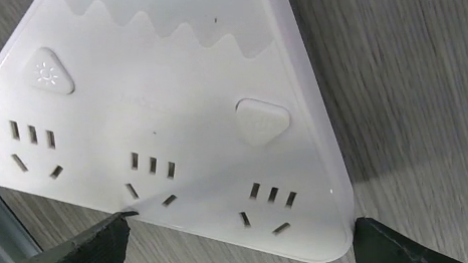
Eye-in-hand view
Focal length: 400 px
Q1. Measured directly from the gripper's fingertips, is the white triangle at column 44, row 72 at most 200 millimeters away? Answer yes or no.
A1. Yes

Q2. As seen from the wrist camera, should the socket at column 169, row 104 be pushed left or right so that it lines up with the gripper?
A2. Right

